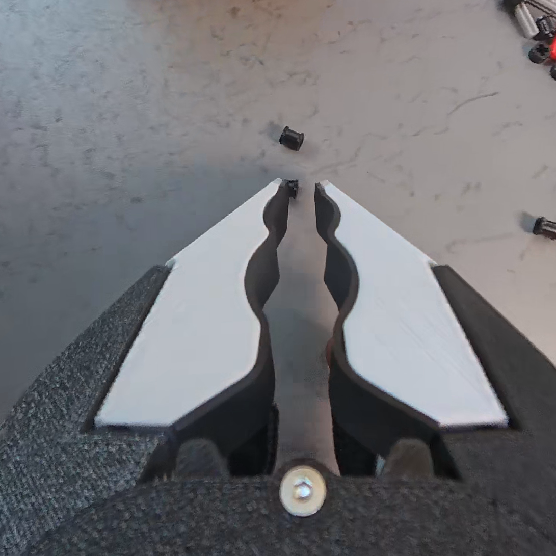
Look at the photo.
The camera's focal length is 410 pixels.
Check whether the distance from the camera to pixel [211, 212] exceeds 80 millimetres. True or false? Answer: true
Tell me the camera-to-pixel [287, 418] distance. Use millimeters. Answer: 158 millimetres
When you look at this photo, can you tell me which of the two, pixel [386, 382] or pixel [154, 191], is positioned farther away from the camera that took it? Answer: pixel [154, 191]
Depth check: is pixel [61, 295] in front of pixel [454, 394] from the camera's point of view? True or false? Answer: false
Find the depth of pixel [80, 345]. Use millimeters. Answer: 81 millimetres
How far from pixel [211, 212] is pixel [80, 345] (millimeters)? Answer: 90 millimetres
